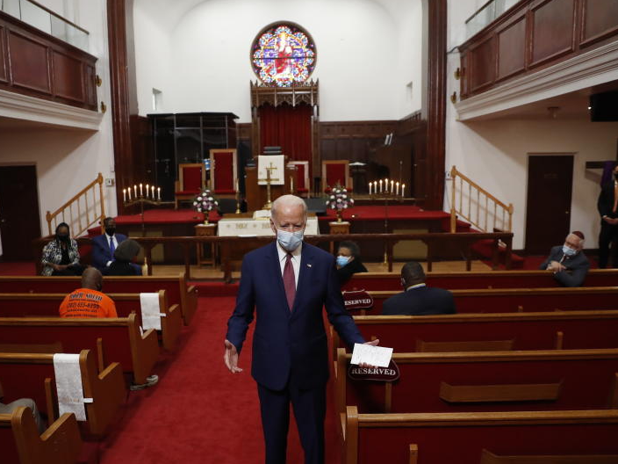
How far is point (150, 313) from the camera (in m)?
4.23
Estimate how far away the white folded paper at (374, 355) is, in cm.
214.2
